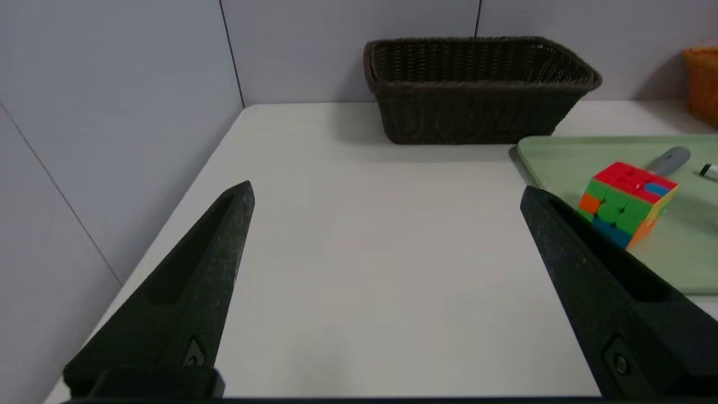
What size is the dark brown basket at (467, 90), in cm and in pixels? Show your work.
Real size ≈ 26.4 cm
Edges: (372, 91), (594, 89)
Apparent size = √((594 - 372)² + (91 - 89)²) = 222 px
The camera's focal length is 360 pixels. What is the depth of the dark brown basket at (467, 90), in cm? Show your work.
Depth = focal length · real size / apparent size = 360 · 26.4 / 222 = 42.8 cm
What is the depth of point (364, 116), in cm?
60.3
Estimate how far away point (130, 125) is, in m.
0.36
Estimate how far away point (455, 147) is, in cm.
51.3
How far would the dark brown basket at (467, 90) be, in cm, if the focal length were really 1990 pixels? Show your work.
Depth = focal length · real size / apparent size = 1990 · 26.4 / 222 = 236.6 cm
